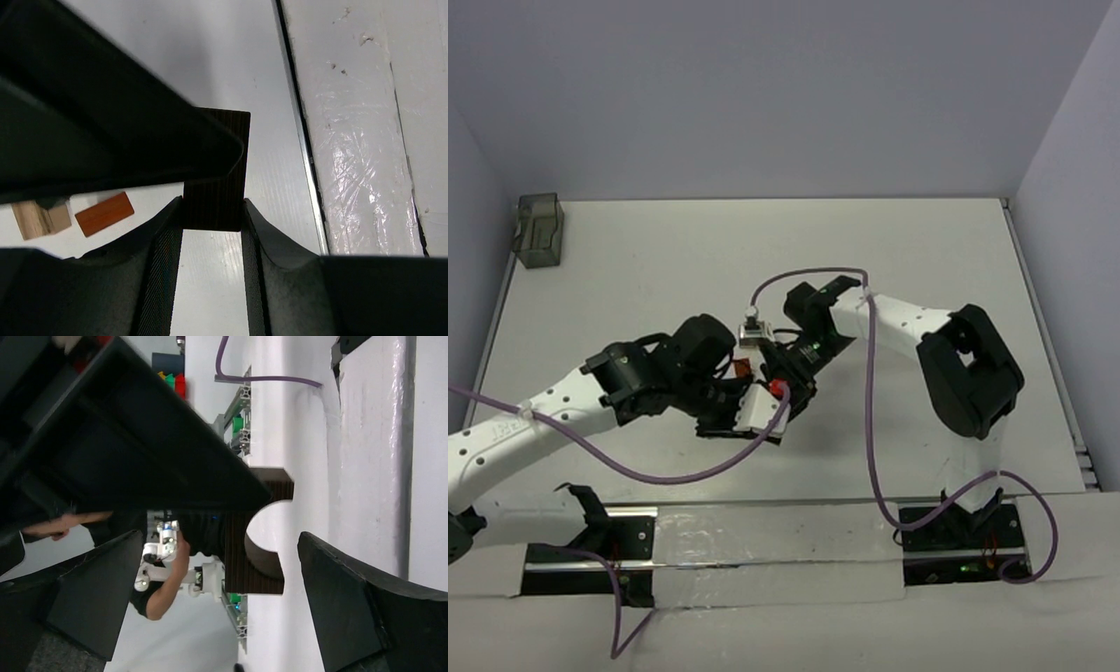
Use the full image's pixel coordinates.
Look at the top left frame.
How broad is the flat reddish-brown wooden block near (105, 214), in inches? 1.2 in.
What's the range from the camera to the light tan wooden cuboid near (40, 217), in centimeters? 30.5 cm.
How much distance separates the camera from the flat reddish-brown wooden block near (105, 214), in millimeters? 315 mm.
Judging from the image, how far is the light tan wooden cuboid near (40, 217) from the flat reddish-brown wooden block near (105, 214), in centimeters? 7.0 cm.
